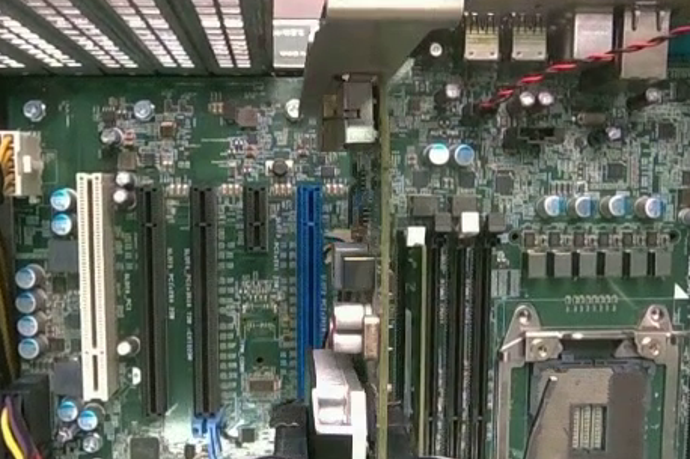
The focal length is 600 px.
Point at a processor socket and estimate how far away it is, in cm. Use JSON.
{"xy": [591, 402], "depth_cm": 24.3}
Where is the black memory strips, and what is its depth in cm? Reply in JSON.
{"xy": [448, 328], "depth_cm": 23.8}
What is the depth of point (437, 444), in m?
0.241
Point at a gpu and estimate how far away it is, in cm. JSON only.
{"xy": [342, 373], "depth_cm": 14.3}
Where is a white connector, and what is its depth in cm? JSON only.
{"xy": [95, 283], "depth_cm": 22.1}
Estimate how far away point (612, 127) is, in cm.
22.8
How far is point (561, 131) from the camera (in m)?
0.234
